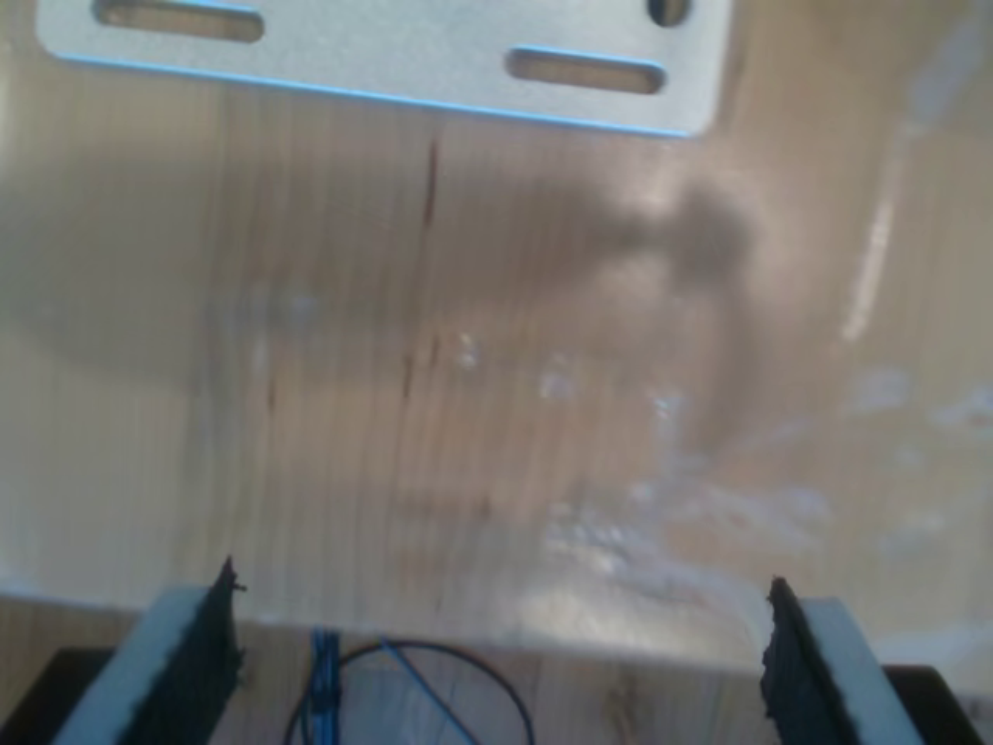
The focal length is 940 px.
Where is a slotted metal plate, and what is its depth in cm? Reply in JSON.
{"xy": [387, 55], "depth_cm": 18.2}
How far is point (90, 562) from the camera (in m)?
0.202
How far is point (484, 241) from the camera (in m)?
0.193
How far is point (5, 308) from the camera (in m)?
0.192
